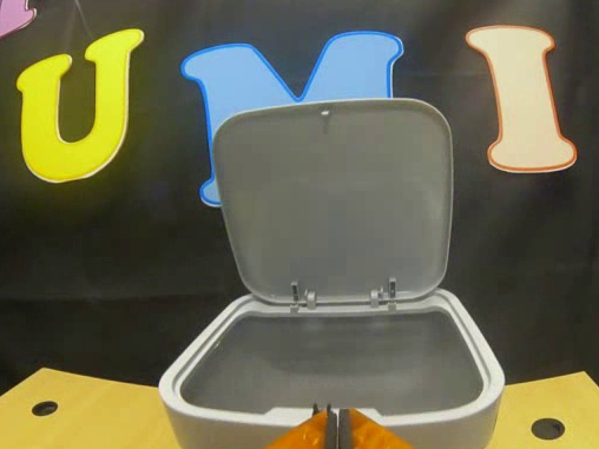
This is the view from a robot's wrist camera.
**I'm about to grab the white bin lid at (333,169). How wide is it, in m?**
0.194 meters

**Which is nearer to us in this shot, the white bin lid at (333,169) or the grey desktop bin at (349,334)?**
the white bin lid

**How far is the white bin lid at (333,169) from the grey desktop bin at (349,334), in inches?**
6.8 inches

